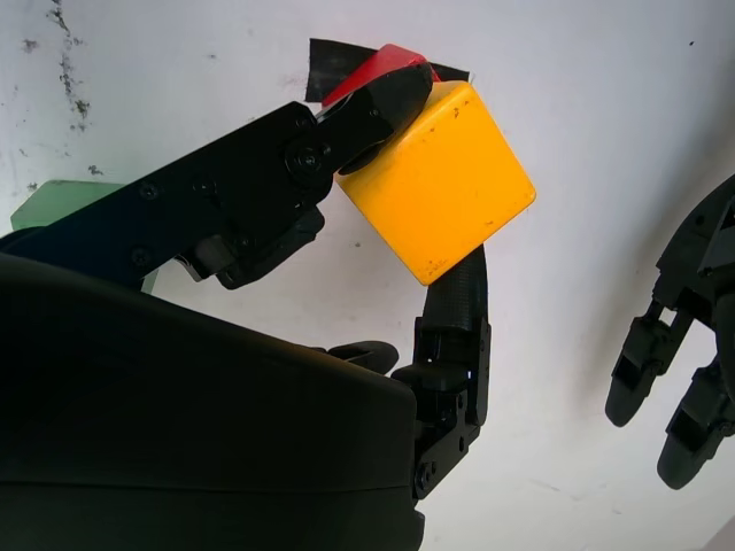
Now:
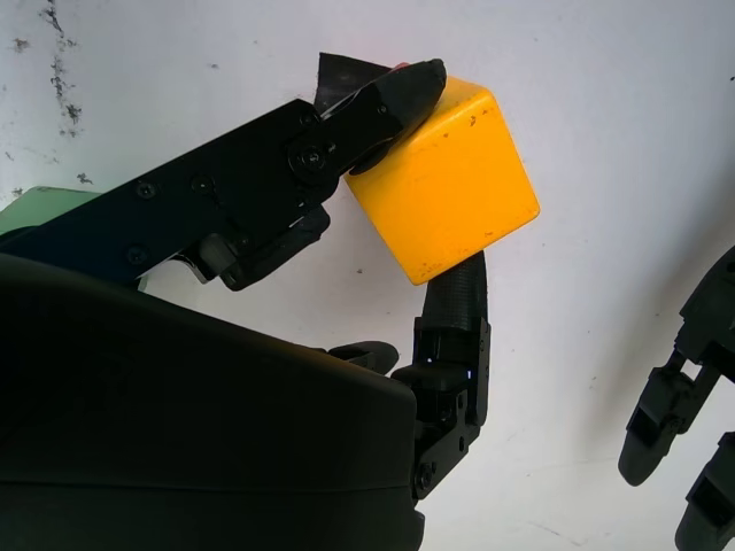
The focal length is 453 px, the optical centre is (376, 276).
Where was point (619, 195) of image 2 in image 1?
[595, 160]
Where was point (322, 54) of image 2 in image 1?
[312, 40]
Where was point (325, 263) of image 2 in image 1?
[326, 238]
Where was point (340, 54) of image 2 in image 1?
[330, 39]
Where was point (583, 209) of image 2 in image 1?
[563, 175]
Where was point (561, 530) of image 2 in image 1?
[558, 483]
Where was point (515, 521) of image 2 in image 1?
[515, 477]
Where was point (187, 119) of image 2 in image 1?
[189, 109]
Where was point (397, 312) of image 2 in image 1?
[395, 282]
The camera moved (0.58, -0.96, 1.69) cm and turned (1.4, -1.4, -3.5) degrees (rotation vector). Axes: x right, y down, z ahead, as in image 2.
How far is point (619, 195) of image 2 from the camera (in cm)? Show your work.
Same point in image 1: (595, 160)
Lens distortion: small
Without the rotation = (595, 160) rotated by (-1.4, 1.4, 3.5) degrees = (614, 184)
Shift in y = 184 − 195 = -11 px
Pixels from centre = 184 − 276 = -92 px
Depth = (focal length × move down − pixels from centre × move ahead) ÷ shift = (453 × (-0.96) − (-92) × 1.69) ÷ (-11) = (-434.88 − (-155.48)) ÷ (-11) = -279.4 ÷ (-11) = 25.4 cm
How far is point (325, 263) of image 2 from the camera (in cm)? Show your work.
Same point in image 1: (326, 238)
Lens distortion: small
Without the rotation = (326, 238) rotated by (-1.4, 1.4, 3.5) degrees = (339, 247)
Shift in y = 247 − 263 = -16 px
Pixels from centre = 247 − 276 = -29 px
Depth = (focal length × move down − pixels from centre × move ahead) ÷ shift = (453 × (-0.96) − (-29) × 1.69) ÷ (-16) = (-434.88 − (-49.01)) ÷ (-16) = -385.87 ÷ (-16) = 24.1 cm
